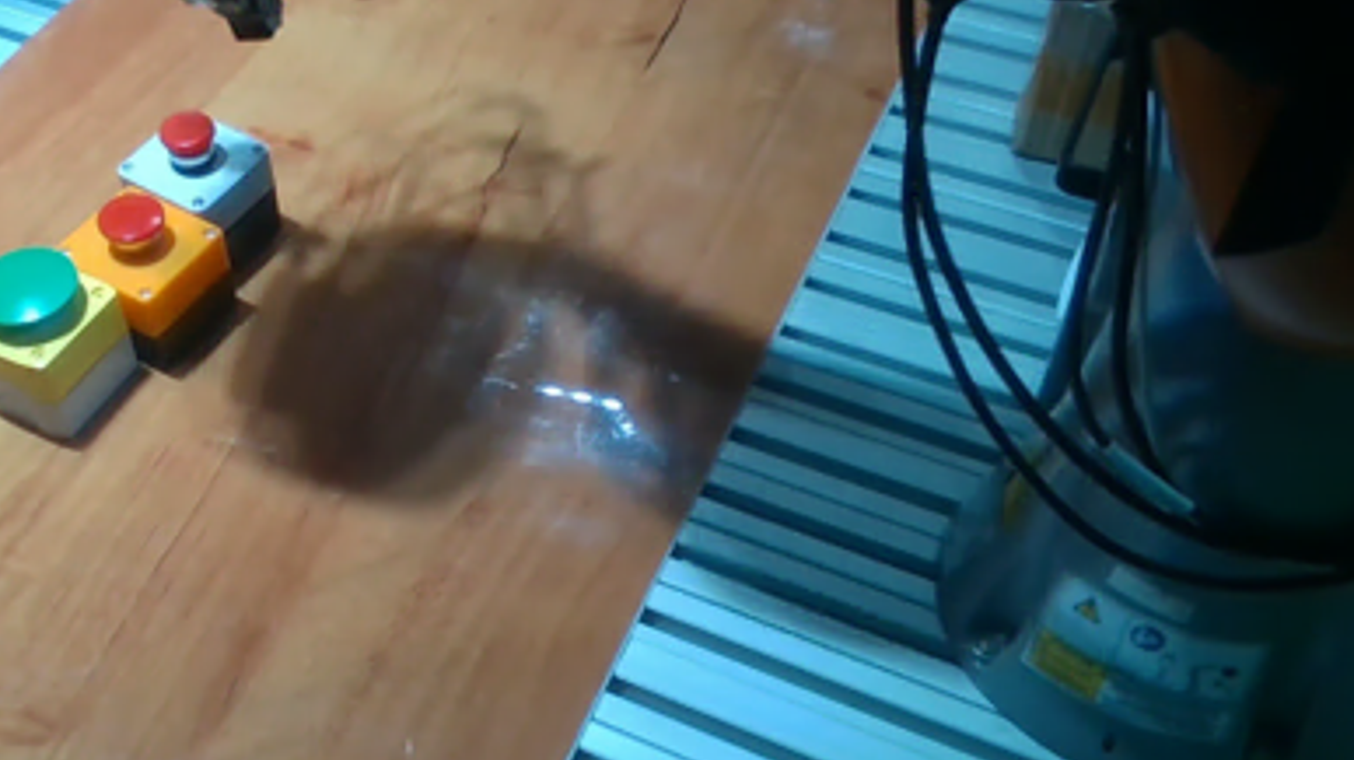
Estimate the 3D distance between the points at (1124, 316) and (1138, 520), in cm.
8.7
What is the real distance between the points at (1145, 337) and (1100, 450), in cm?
5.1
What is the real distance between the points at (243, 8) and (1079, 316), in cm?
43.1
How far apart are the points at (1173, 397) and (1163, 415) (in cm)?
0.8
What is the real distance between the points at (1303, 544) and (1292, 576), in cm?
1.8
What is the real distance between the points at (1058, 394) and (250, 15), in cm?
43.4
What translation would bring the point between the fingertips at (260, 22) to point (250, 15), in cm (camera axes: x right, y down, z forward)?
-0.2, 0.2, -2.7
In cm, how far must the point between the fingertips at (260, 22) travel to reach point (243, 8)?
3.2
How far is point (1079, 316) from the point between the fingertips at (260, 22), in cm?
43.5
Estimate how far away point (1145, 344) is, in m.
0.684
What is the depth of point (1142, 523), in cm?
68.2
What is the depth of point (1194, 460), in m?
0.663
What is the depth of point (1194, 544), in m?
0.670
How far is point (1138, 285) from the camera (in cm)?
69.3
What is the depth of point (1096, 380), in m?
0.697
